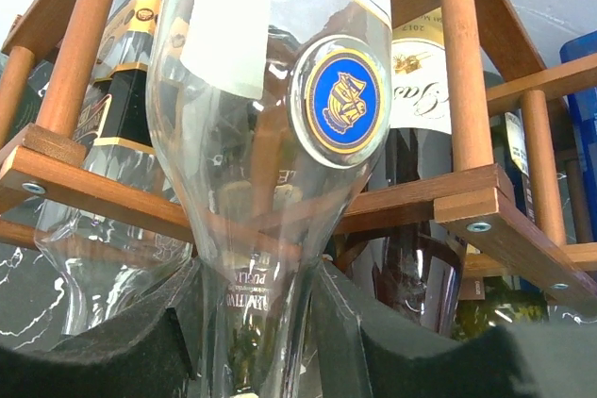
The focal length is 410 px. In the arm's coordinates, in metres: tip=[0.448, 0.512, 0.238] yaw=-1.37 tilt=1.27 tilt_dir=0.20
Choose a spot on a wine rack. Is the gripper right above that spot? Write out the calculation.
Wine rack: at (19, 170)
Going straight down, the gripper lands at: (260, 266)
Gap right in the picture ≈ -0.076 m
Gap up in the picture ≈ 0.024 m
Picture right, in the arm's axes = (cos(yaw), sin(yaw)) = (cos(-1.37), sin(-1.37)) = (0.199, -0.980)
Picture up, in the arm's axes = (-sin(yaw), cos(yaw)) = (0.980, 0.199)
Move = gap right * picture right + gap up * picture up = -0.076 * (0.199, -0.980) + 0.024 * (0.980, 0.199) = (0.008, 0.079) m
New position = tip + move = (0.448, 0.512) + (0.008, 0.079) = (0.456, 0.591) m
Distance to move = sqrt(0.008^2 + 0.079^2) = 0.079 m
Lined up (within 0.02 m)? 0.079 >= 0.02, so no
